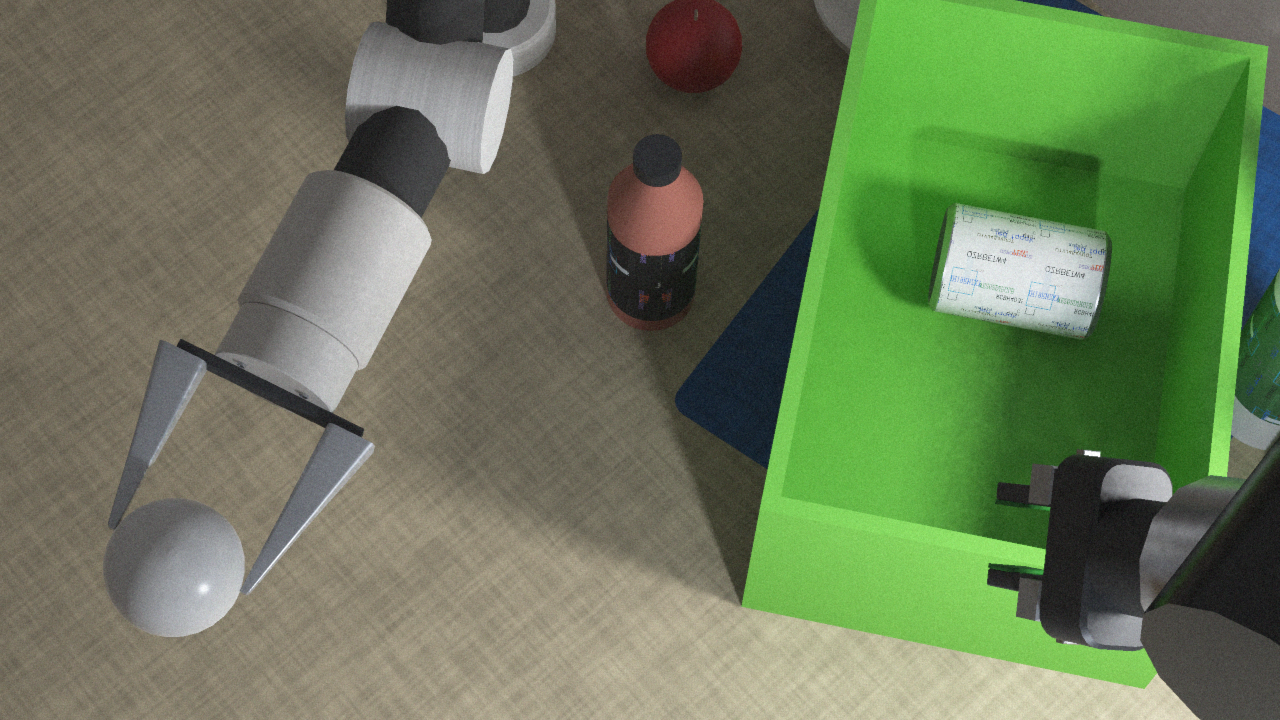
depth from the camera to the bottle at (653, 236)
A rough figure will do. 134 cm
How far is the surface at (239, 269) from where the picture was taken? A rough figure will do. 147 cm
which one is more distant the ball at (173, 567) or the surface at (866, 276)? the surface at (866, 276)
